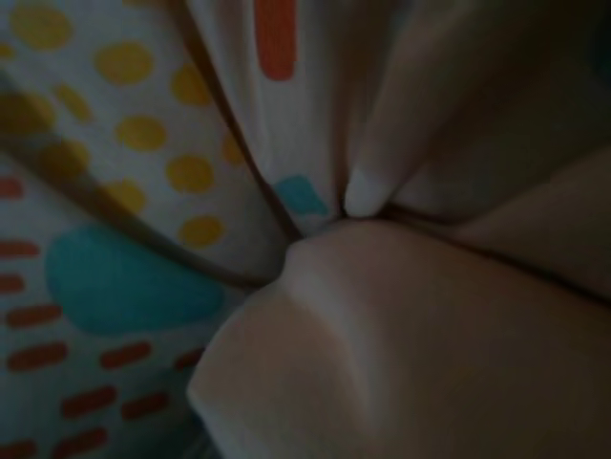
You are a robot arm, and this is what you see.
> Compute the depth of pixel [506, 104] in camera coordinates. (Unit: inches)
3.1 inches
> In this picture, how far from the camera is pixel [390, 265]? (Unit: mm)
86 millimeters
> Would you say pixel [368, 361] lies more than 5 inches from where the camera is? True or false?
false
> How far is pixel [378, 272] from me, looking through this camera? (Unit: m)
0.085 meters
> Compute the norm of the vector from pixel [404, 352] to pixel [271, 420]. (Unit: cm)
2.9 centimeters
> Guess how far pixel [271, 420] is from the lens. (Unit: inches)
3.0 inches
